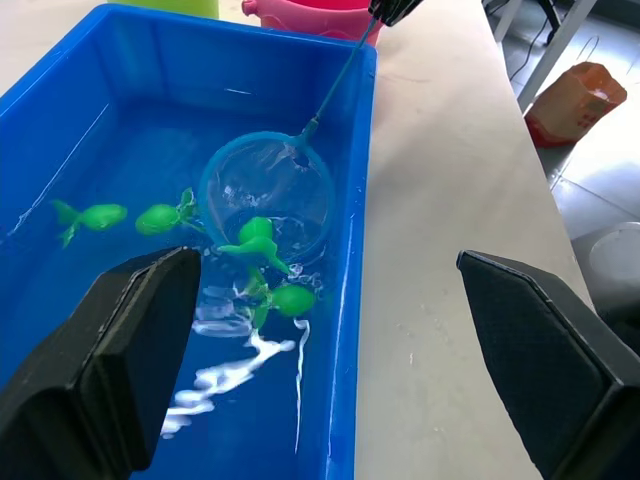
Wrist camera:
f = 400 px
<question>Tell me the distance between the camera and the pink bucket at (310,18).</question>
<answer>From the lens, the pink bucket at (310,18) is about 25.3cm away.</answer>
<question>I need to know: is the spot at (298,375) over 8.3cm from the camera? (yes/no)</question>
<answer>Yes</answer>
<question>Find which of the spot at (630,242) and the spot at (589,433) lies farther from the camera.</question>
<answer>Seen from the camera, of the spot at (630,242) and the spot at (589,433) the further one is the spot at (630,242).</answer>
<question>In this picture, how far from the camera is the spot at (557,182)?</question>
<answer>Relative to the camera, the spot at (557,182) sits at a depth of 128.5cm.</answer>
